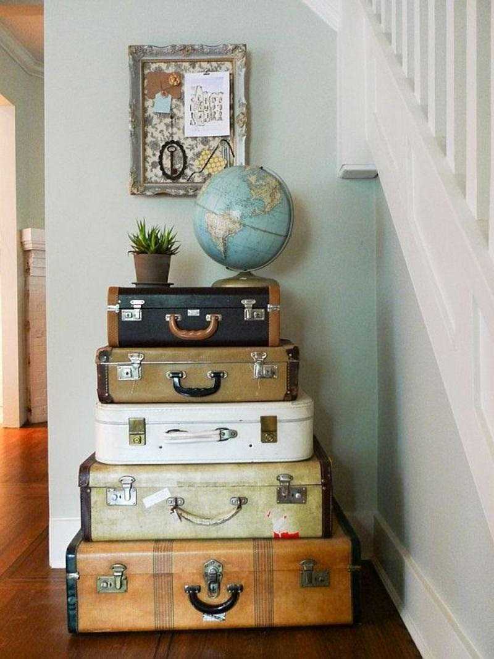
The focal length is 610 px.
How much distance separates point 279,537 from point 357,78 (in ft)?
4.85

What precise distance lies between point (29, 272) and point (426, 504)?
415 cm

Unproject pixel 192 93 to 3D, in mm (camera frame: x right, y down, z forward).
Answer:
(-195, -841, 2186)

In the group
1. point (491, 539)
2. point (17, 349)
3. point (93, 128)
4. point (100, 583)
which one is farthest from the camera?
point (17, 349)

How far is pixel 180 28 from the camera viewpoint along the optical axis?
221cm

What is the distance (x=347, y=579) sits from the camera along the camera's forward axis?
1657 millimetres

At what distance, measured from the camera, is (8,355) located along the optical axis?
484 centimetres

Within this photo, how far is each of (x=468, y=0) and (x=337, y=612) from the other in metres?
1.48

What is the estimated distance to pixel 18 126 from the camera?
483cm

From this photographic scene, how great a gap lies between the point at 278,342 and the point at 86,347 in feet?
2.57

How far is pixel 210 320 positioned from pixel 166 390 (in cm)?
24

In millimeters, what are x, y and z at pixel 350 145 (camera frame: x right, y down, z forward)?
(353, -628, 2090)

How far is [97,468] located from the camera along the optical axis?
1702 millimetres

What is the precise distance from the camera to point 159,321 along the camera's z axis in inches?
70.9

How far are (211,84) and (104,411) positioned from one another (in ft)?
4.02

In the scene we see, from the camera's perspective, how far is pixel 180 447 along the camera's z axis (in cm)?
172

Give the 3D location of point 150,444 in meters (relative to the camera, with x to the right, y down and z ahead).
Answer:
(-0.27, 0.33, 1.72)

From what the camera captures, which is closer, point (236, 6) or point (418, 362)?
point (418, 362)

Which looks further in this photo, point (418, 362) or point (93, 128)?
point (93, 128)

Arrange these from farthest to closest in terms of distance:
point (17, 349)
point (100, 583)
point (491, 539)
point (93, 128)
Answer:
point (17, 349) > point (93, 128) > point (100, 583) > point (491, 539)

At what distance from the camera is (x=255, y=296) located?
1.81 m

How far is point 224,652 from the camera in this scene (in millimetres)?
1567
